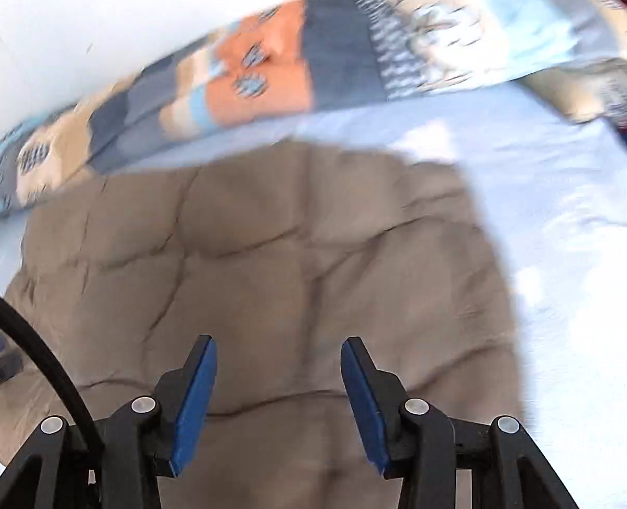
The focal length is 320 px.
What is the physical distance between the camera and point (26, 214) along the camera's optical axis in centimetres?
60.3

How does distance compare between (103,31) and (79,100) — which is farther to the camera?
(79,100)

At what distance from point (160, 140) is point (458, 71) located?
540 millimetres

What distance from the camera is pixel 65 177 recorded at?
1.835ft

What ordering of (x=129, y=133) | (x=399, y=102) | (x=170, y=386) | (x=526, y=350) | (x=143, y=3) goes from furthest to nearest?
(x=143, y=3) > (x=129, y=133) > (x=399, y=102) > (x=526, y=350) > (x=170, y=386)

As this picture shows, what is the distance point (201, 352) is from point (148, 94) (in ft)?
1.92

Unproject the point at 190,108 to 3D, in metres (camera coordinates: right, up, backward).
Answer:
(-0.207, 0.255, -0.486)

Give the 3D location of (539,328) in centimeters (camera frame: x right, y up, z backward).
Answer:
(18.7, -5.9, -21.2)

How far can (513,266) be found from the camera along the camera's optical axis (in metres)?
0.25

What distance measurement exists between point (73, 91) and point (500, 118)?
4.228 ft

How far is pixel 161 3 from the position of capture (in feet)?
2.14

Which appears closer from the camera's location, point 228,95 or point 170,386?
point 170,386

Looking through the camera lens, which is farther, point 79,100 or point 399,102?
point 79,100

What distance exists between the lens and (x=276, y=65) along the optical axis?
0.45 meters

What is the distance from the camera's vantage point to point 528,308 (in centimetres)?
22.5

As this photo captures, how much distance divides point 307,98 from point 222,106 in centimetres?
14.3

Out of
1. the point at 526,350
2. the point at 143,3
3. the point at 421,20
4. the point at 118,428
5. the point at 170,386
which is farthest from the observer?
the point at 143,3

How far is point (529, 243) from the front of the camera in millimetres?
260

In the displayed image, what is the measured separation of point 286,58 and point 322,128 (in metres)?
0.14

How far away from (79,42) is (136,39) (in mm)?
225

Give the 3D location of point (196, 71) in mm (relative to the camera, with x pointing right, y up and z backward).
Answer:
(-203, 336, -488)

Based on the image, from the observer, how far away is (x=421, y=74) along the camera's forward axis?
1.415 feet

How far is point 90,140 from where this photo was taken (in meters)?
0.52
